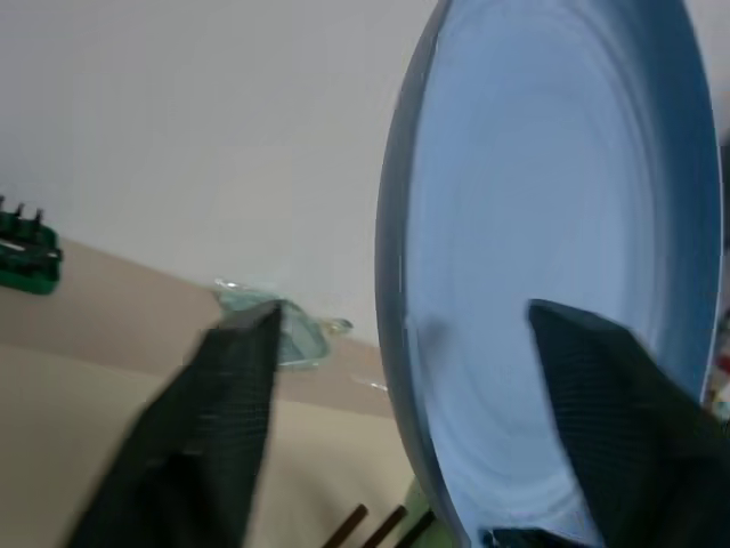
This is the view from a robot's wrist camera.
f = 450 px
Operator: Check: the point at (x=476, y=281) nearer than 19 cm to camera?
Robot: yes
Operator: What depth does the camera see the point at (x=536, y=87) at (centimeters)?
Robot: 14.5 cm
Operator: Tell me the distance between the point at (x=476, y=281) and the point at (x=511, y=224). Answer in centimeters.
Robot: 2.6 cm
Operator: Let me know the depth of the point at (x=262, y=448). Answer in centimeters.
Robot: 8.6 cm
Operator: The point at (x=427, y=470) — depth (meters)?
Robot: 0.093 m
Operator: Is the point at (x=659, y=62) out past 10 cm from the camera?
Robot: yes
